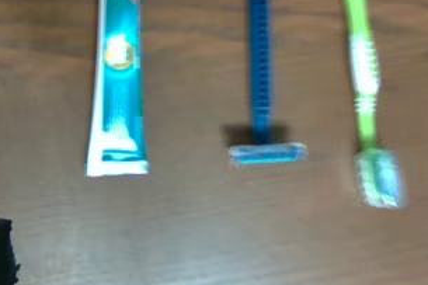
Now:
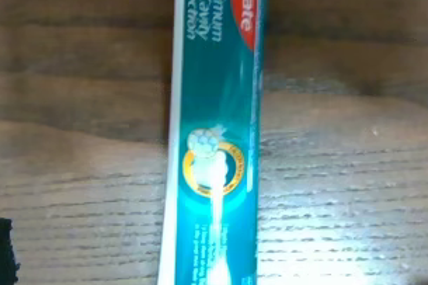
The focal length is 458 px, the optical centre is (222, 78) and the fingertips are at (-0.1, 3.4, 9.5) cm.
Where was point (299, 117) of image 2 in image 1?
[157, 43]
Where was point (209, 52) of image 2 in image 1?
[117, 1]
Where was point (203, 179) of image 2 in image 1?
[115, 60]
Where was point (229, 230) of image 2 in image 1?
[127, 88]
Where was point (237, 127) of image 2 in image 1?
[130, 35]
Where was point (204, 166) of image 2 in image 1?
[115, 54]
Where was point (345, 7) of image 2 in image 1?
out of view
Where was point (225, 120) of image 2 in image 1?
[124, 32]
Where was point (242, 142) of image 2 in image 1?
[133, 43]
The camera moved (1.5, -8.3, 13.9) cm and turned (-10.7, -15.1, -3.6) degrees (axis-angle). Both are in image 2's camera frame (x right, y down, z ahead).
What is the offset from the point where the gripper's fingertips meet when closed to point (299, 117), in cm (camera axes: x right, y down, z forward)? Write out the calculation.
Match in image 1: (157, 43)
Lens distortion: small
With the camera's turn undone = (157, 43) rotated by (10.7, 15.1, 3.6) degrees = (284, -46)
Shift in y = -46 - 117 = -163 px
Pixels from centre = -46 - 78 = -124 px
Depth = (focal length · move down - pixels from centre · move ahead) / shift = (458 · (-8.3) - (-124) · 13.9) / (-163) = (-3801.4 - (-1723.6)) / (-163) = -2077.8 / (-163) = 12.7 cm
Right of the camera = (x - centre x) · depth / focal length = (299 - 222) · 12.7 / 458 = 2.1 cm
Down from the camera = (y - centre y) · depth / focal length = (117 - 78) · 12.7 / 458 = 1.1 cm
Offset = (right, down, depth) - fingertips = (2.1, 1.1, 12.7) - (-0.1, 3.4, 9.5) = (2.2, -2.3, 3.2) cm
Would closing now pinch that exact spot? no
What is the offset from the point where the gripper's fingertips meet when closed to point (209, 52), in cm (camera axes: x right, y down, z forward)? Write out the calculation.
Match in image 1: (117, 1)
Lens distortion: small
With the camera's turn undone = (117, 1) rotated by (10.7, 15.1, 3.6) degrees = (246, -91)
Shift in y = -91 - 52 = -143 px
Pixels from centre = -91 - 78 = -169 px
Depth = (focal length · move down - pixels from centre · move ahead) / shift = (458 · (-8.3) - (-169) · 13.9) / (-143) = (-3801.4 - (-2349.1)) / (-143) = -1452.3 / (-143) = 10.2 cm
Right of the camera = (x - centre x) · depth / focal length = (209 - 222) · 10.2 / 458 = -0.3 cm
Down from the camera = (y - centre y) · depth / focal length = (52 - 78) · 10.2 / 458 = -0.6 cm
Offset = (right, down, depth) - fingertips = (-0.3, -0.6, 10.2) - (-0.1, 3.4, 9.5) = (-0.2, -4.0, 0.7) cm
Would closing now pinch that exact spot? no
